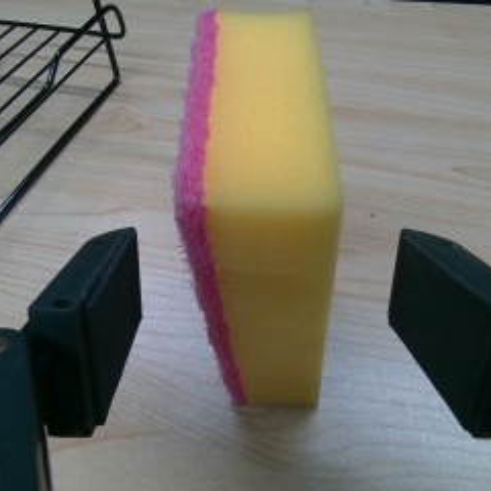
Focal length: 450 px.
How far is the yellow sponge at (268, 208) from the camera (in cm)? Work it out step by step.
Actual span ≈ 2.9 cm
Endpoints: (174, 208), (342, 208)
Apparent span = 342 - 174 = 168 px
Depth = focal length * actual span / apparent span = 450 * 2.9 / 168 = 7.8 cm
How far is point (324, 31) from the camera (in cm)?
31.3
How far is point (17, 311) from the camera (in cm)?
19.5
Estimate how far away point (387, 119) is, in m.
0.250
